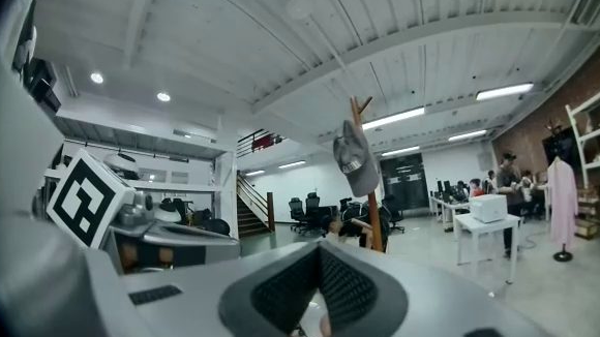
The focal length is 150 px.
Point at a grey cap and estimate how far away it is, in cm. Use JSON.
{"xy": [354, 158], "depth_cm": 52.0}
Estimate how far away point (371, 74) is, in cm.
195.5
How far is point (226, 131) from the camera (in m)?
1.995
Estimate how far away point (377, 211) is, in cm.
56.6
